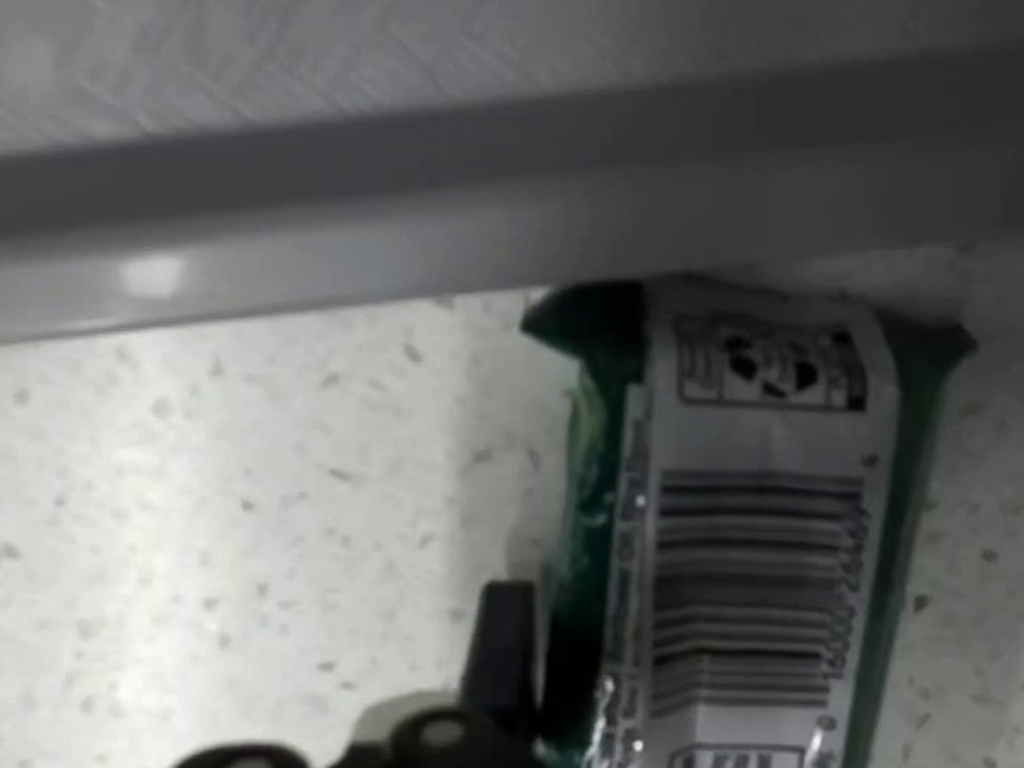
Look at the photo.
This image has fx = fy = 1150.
Q: is the barcode located at x=756, y=530 over 1.3 cm wide
a: No b: Yes
A: b
Q: please estimate depth for the grey tray located at x=170, y=132
a: 2.9 cm b: 13.8 cm c: 6.4 cm
A: b
